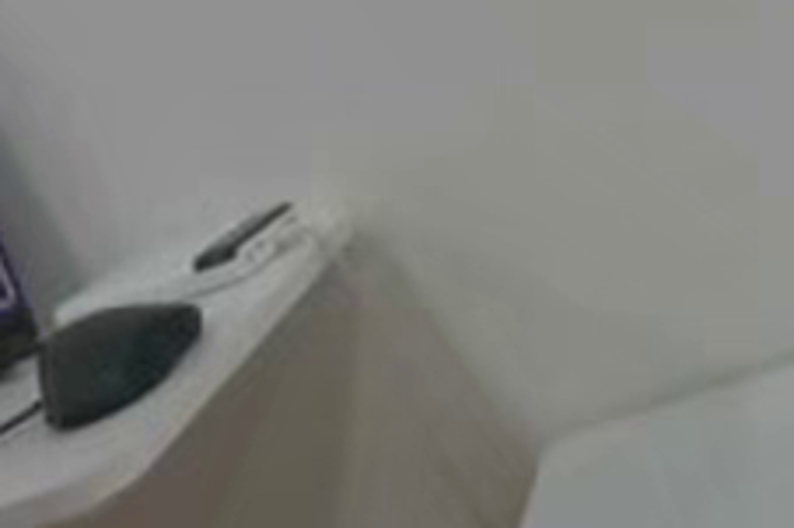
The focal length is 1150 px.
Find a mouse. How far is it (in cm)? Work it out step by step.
Location: (110, 354)
Edges: (42, 393), (202, 313)
Apparent size = sqrt((202 - 42)**2 + (393 - 313)**2) = 179 px
Real size ~ 9.0 cm
Distance = focal length * real size / apparent size = 1150 * 9.0 / 179 = 57.8 cm
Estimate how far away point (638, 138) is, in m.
0.735
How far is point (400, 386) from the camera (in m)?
0.829
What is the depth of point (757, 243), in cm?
74.6
